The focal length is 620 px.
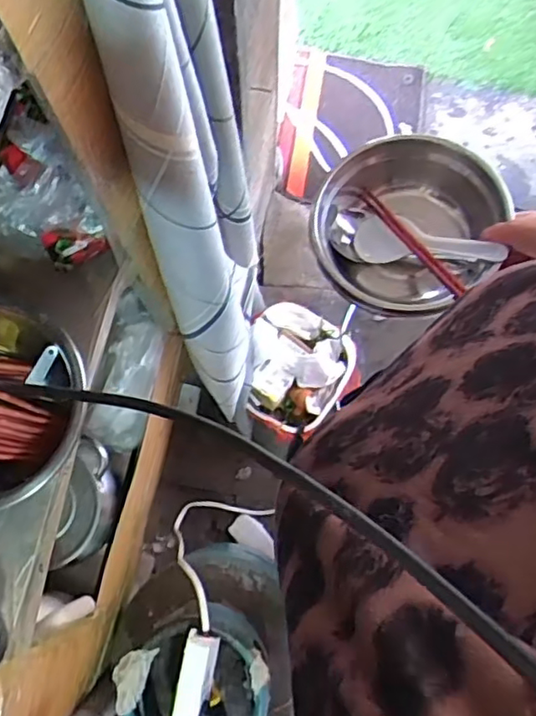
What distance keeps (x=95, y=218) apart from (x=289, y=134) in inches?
45.36

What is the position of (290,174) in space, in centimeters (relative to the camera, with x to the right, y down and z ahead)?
(6.6, -53.7, 180.6)

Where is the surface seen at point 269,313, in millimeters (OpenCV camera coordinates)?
(3, -96, 1328)

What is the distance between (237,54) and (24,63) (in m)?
0.53

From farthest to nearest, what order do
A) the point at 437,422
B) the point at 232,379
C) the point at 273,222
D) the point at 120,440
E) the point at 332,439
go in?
1. the point at 273,222
2. the point at 232,379
3. the point at 120,440
4. the point at 332,439
5. the point at 437,422

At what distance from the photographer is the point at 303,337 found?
1337 mm

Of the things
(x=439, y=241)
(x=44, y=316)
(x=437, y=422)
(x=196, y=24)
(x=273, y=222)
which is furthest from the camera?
(x=273, y=222)

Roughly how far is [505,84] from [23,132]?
1654 mm

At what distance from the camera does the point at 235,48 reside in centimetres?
83.5

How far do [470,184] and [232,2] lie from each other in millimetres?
372

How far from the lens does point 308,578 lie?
0.27m

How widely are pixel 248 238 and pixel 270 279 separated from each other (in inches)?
29.66

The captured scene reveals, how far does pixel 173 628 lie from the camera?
0.82 m

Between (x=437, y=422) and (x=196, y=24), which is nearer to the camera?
(x=437, y=422)

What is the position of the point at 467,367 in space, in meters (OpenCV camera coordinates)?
(0.100, 0.005, 0.314)

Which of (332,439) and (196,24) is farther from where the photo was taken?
(196,24)

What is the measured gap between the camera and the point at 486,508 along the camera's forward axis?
232 mm

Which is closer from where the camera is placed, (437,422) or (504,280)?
(437,422)

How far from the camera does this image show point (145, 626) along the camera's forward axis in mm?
972

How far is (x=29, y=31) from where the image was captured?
0.37 m

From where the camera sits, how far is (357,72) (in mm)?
1850

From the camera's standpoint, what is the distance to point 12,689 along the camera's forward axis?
65.0cm
